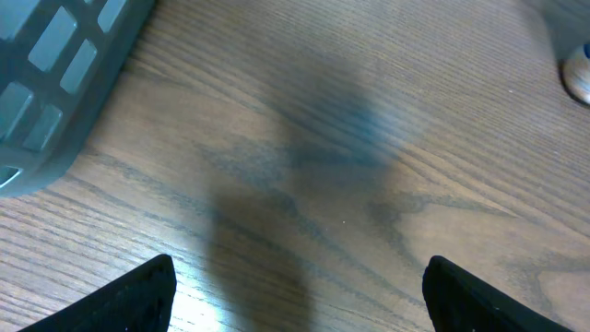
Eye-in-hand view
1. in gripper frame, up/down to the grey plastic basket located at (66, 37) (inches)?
up: 2.6
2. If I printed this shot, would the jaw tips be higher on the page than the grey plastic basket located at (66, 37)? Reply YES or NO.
NO
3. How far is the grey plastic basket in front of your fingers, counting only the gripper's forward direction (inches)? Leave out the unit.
2.9
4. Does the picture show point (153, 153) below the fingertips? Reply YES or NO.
NO
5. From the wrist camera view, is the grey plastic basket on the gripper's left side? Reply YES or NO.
YES
